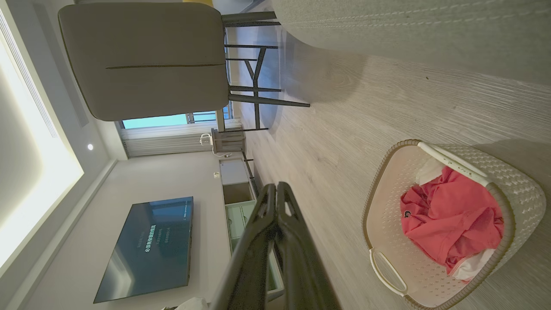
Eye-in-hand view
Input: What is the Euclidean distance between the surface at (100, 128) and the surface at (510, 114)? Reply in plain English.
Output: Best guess: 456 centimetres.
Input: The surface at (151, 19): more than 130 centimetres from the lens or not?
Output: no
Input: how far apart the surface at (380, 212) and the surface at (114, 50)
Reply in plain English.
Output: Straight line: 98 centimetres.
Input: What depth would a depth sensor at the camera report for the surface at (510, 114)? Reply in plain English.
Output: Approximately 34 centimetres.
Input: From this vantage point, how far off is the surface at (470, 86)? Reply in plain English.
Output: 39 centimetres from the camera.
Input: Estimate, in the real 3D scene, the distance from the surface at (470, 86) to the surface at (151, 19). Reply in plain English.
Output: Somewhere around 96 centimetres.
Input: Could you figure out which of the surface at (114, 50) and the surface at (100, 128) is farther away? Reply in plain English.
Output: I think the surface at (100, 128).
